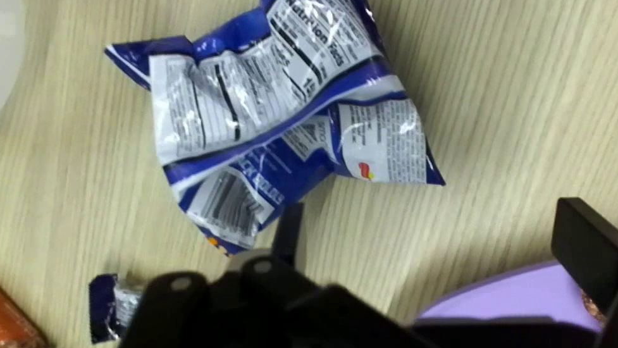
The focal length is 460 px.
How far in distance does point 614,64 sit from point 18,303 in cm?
39.7

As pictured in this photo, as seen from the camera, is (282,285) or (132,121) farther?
(132,121)

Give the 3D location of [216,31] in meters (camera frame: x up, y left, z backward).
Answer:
(0.071, 0.046, -0.234)

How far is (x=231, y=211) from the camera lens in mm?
232

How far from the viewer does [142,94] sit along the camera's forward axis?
28.2 cm

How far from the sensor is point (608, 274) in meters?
0.119

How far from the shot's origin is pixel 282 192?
0.787ft

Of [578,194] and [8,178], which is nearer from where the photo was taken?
[578,194]

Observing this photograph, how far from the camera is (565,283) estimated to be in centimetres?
25.0

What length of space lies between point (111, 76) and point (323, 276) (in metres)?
0.174

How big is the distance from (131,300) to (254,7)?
0.188 m

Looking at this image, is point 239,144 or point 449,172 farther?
point 449,172

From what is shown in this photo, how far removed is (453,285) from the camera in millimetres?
268

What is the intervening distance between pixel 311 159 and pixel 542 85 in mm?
128

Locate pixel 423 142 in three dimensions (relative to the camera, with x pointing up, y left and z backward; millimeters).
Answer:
(14, -51, -203)

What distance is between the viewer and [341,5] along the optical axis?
0.203 m

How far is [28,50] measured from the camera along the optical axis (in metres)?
0.292
